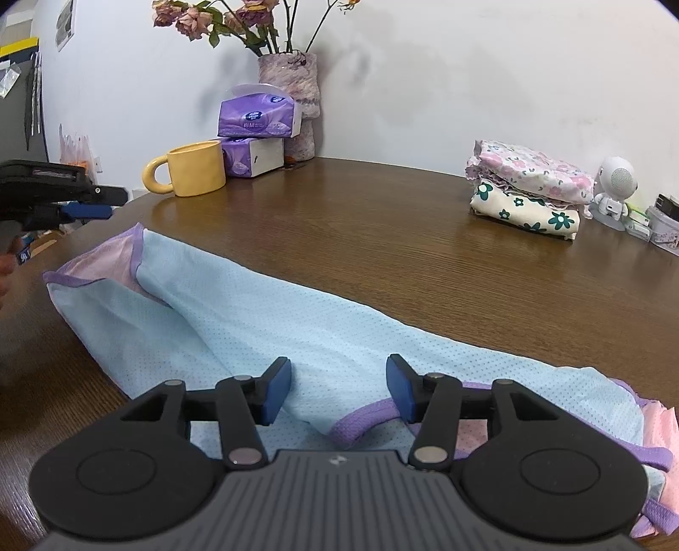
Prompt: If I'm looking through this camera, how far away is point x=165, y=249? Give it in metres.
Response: 0.288 m

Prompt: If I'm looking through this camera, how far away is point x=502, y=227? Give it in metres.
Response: 0.362 m

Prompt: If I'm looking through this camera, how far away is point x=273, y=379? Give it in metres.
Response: 0.106 m

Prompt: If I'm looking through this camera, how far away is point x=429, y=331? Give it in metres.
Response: 0.206 m

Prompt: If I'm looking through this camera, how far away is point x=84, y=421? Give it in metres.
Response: 0.130 m

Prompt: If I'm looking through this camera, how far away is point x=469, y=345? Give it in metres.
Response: 0.177 m

